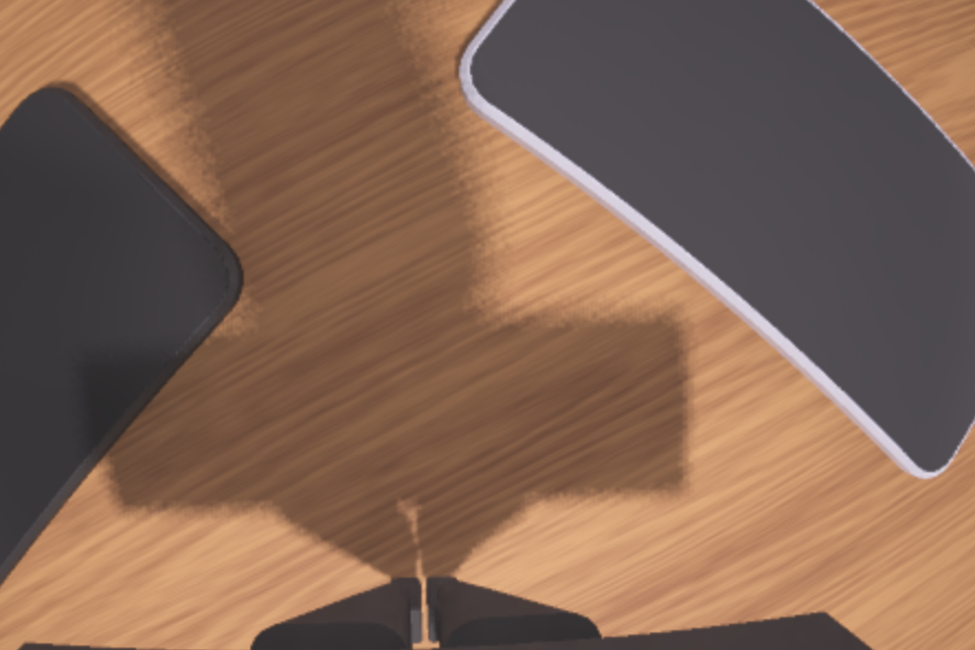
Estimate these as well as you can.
The phone at pixel <1, 370> is positioned to the gripper's left.
The gripper's vertical error to the phone at pixel <1, 370>, expressed in its own frame, is 0.05 m up.
Getting the TCP in line with the phone at pixel <765, 165> takes 0.08 m right and 0.10 m up.
